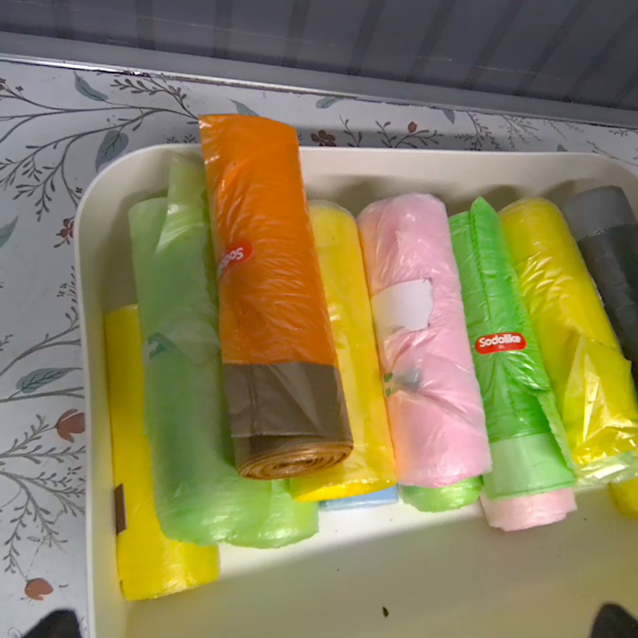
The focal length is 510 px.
Operator: Splitting the image with a vertical line between the yellow roll @ (160, 567) and the pink roll @ (435, 408), is the yellow roll @ (160, 567) in the left or right part?
Robot: left
Operator: If you flipped this picture across its vertical axis, on which side of the pink roll @ (435, 408) would the yellow roll @ (160, 567) be: right or left?
Robot: right
